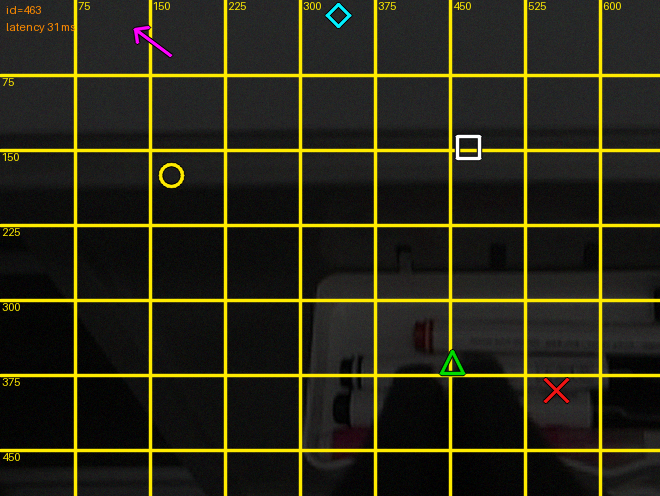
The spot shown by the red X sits 40.3cm from the camera.
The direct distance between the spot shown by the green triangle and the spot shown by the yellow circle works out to 16.1cm.
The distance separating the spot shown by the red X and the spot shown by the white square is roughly 15.1cm.
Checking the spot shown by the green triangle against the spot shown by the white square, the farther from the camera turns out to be the spot shown by the green triangle.
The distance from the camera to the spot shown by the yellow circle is 30.7cm.
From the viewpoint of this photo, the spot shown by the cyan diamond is 27.9cm away.
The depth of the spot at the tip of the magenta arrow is 29.1cm.
